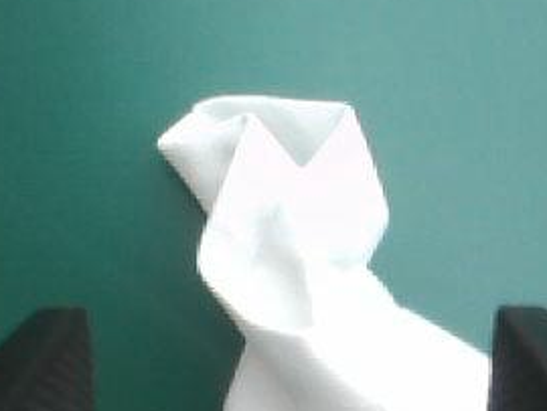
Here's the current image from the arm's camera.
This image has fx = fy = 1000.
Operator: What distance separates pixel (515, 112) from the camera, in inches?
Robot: Approximately 8.7 in.
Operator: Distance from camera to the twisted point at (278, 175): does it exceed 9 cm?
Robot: Yes.
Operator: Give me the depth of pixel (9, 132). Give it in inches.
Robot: Approximately 8.7 in.
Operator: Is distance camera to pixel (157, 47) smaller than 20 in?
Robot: Yes.
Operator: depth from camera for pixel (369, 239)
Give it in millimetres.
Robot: Approximately 209 mm.
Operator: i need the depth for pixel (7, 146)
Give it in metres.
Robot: Approximately 0.220 m.
